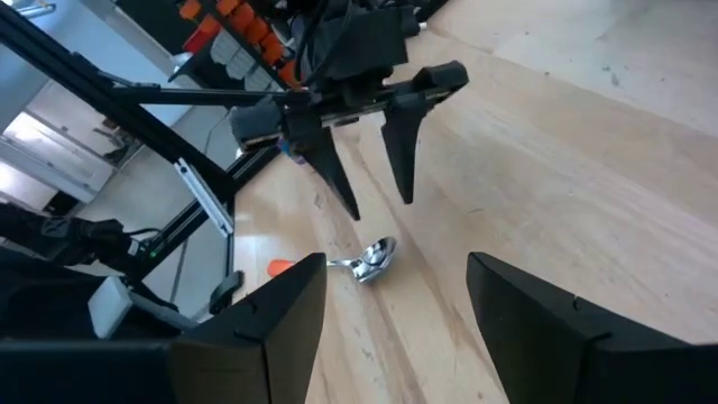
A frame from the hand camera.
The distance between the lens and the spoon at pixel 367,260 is 31.4 centimeters.
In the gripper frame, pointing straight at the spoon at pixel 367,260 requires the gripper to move down.
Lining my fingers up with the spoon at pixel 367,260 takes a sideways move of 0.6 centimeters to the left.
